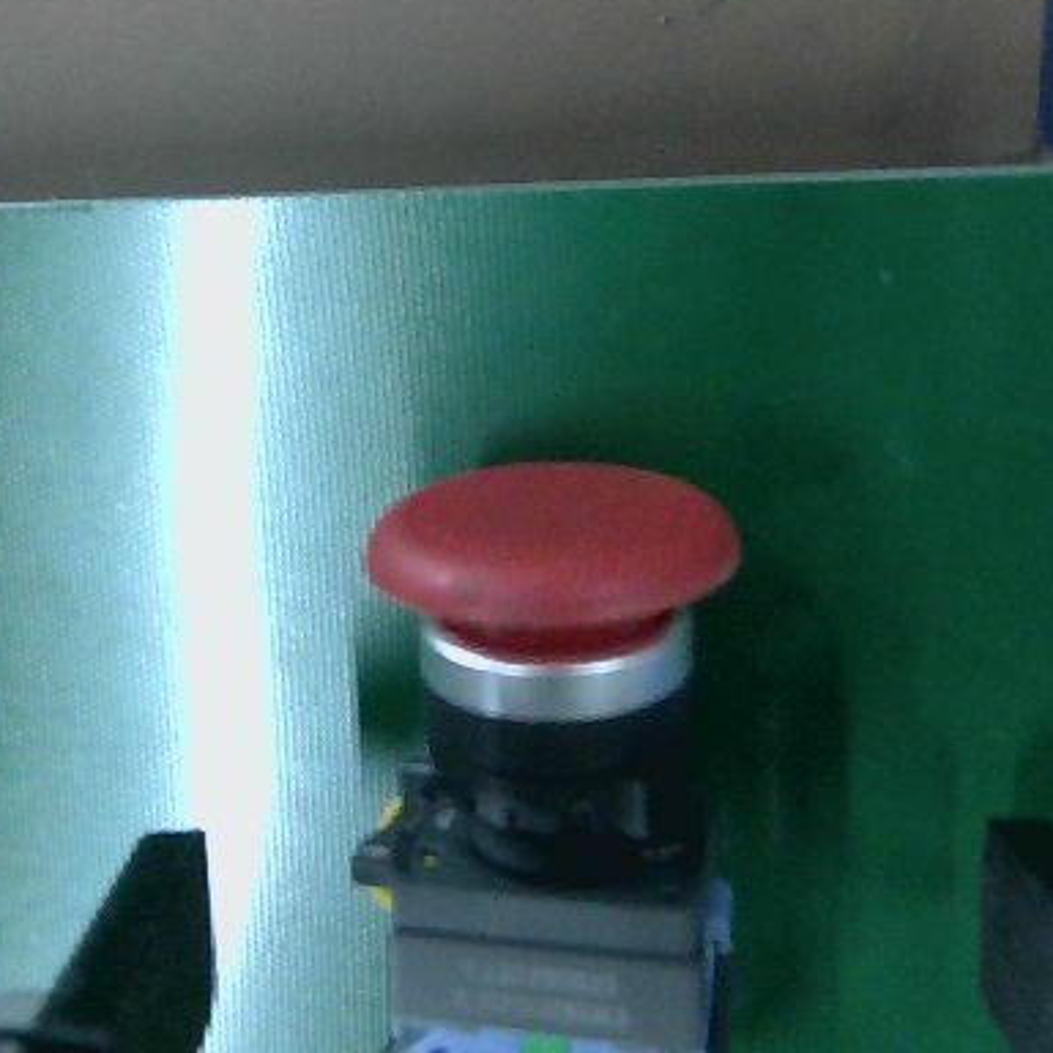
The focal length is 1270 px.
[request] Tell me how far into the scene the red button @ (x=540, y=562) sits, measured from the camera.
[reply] roughly 12.9 centimeters
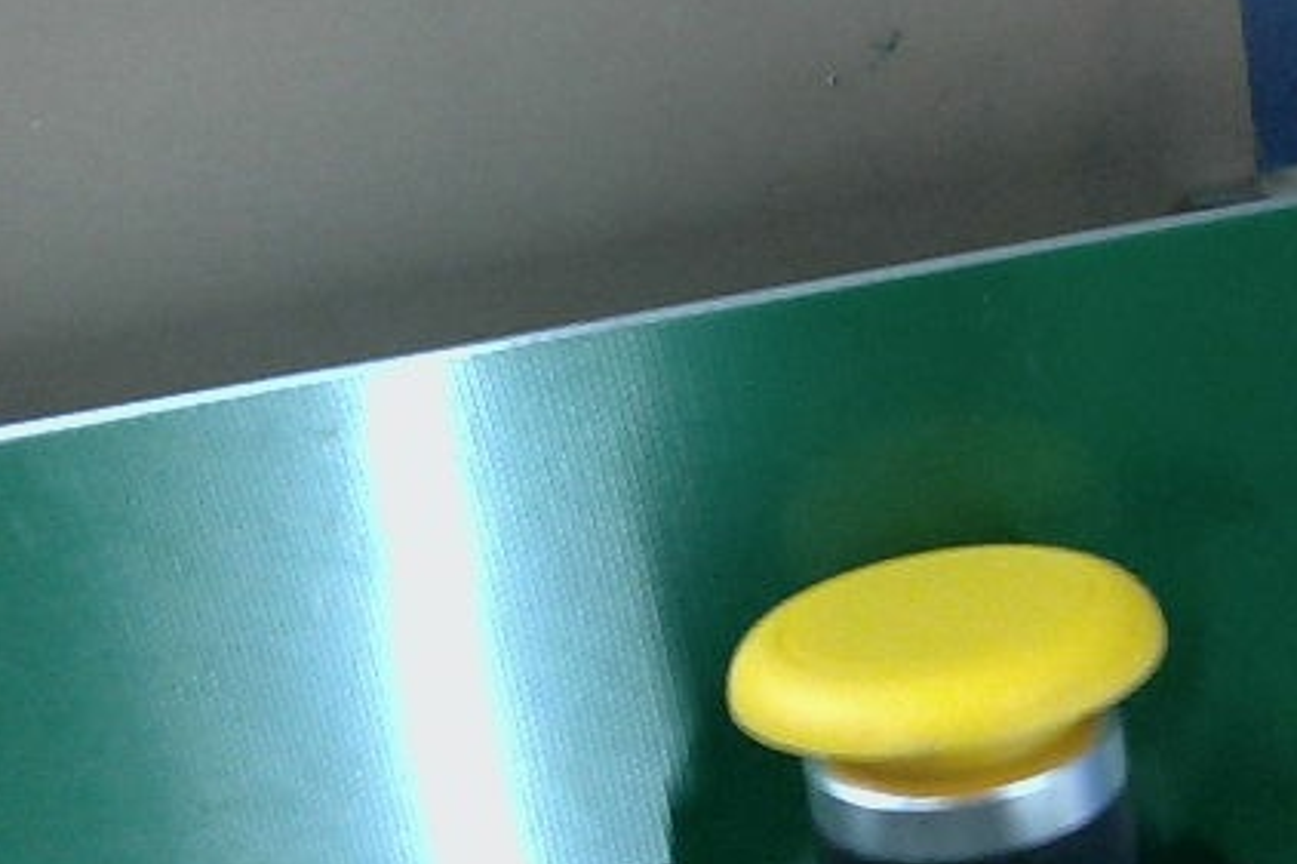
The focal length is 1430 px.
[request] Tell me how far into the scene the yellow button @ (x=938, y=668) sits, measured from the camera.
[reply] roughly 12.1 centimeters
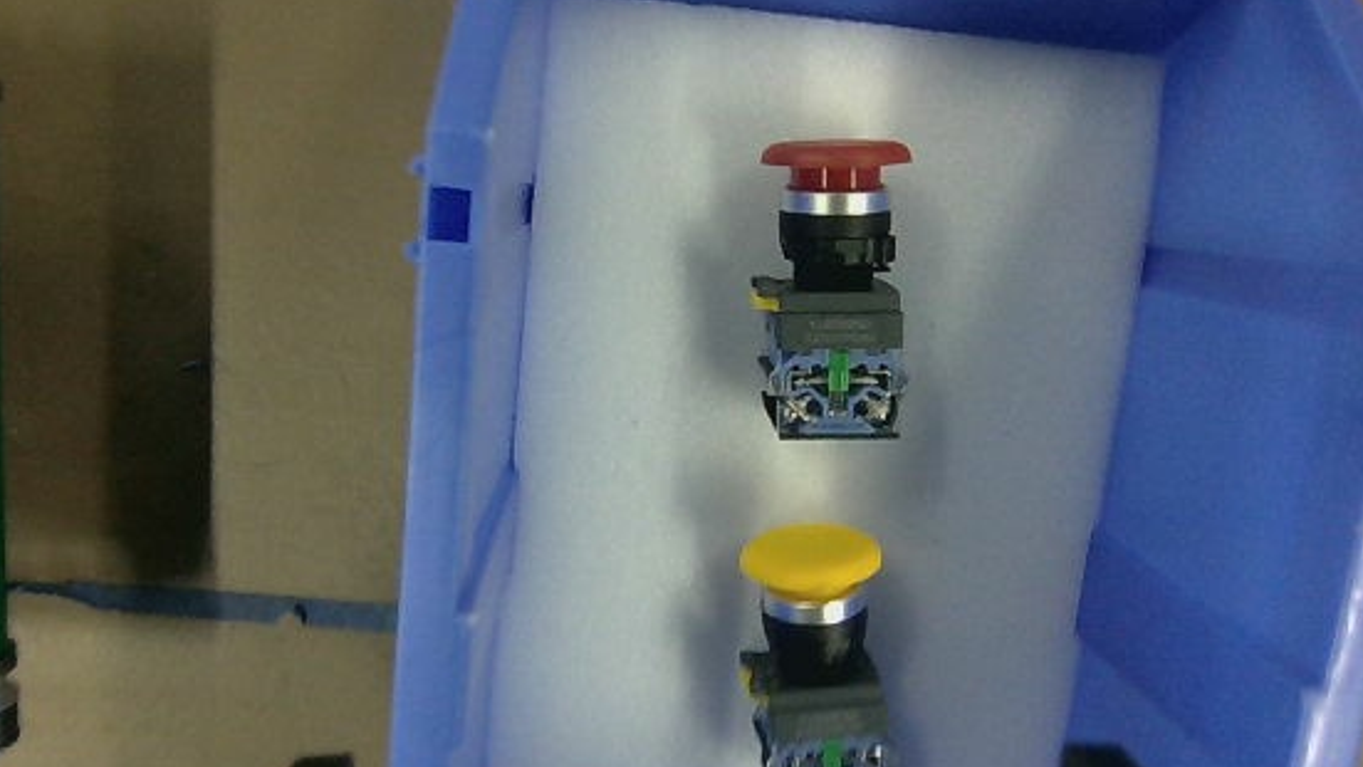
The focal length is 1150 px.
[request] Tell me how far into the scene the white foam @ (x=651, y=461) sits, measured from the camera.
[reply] roughly 33.6 centimeters
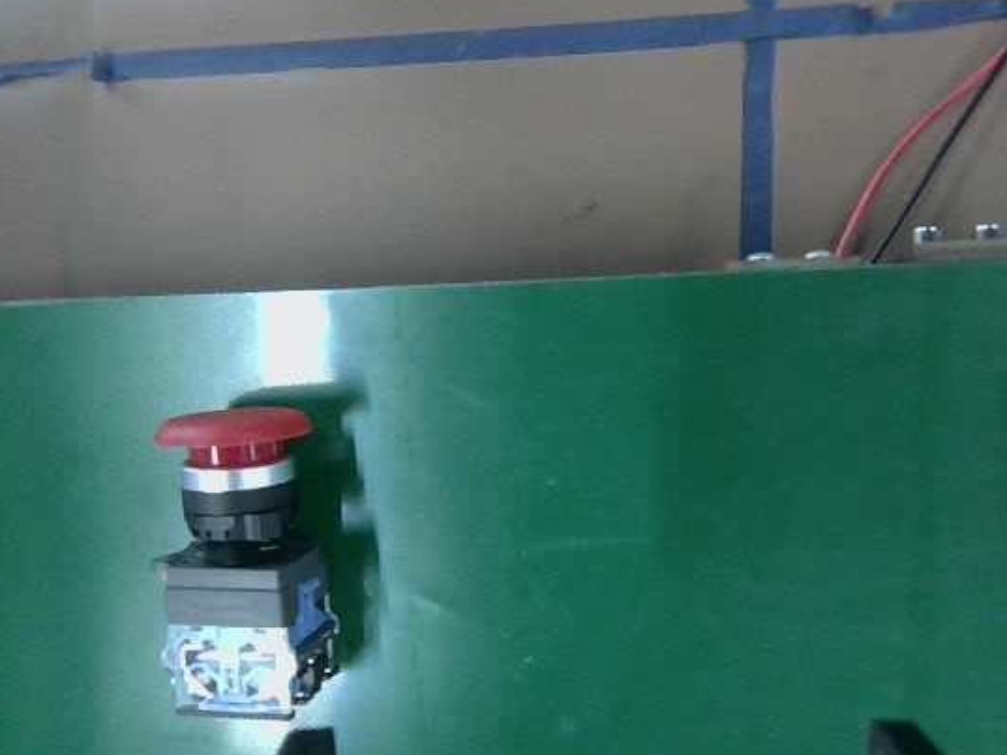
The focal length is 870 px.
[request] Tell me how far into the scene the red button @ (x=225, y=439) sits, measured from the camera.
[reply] roughly 22.4 centimeters
